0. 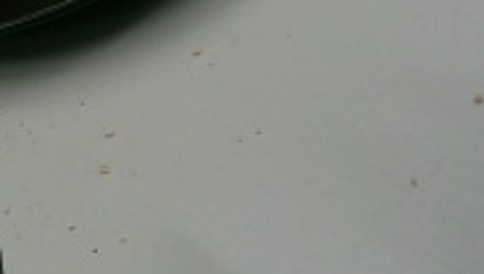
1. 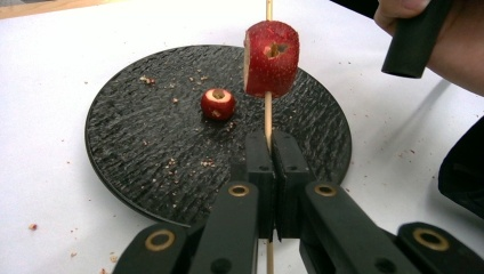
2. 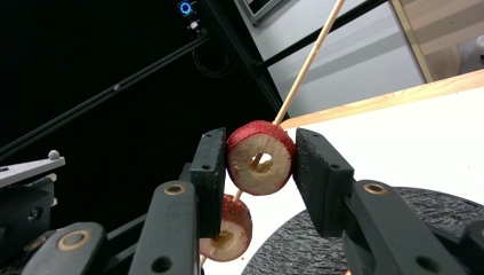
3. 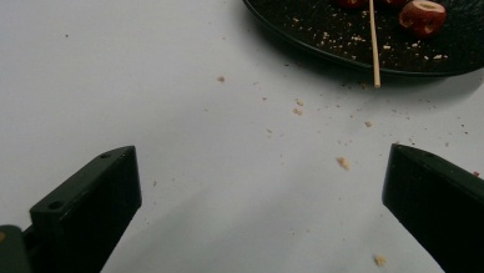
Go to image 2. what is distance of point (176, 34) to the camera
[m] Roughly 1.445 metres.
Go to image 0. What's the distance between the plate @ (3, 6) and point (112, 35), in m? Roughly 0.037 metres.
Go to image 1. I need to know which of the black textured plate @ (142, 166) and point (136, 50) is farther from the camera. Point (136, 50).
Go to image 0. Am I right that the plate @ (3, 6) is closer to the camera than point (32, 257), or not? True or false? False.
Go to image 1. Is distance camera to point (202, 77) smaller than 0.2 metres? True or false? False.
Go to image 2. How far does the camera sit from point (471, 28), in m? Roughly 1.119 metres.
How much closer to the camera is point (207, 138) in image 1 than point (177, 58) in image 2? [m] 1.211 metres.
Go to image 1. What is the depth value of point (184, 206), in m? Roughly 0.148 metres.
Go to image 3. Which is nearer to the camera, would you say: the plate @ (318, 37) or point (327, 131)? Point (327, 131).
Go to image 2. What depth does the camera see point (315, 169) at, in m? Roughly 0.086 metres.
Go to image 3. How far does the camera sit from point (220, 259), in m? Roughly 0.111 metres.
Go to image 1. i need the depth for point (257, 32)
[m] Roughly 0.083 metres.
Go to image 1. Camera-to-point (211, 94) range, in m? Roughly 0.210 metres.
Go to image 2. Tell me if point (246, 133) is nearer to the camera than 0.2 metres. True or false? True.
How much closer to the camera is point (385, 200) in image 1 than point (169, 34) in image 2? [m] 1.229 metres.
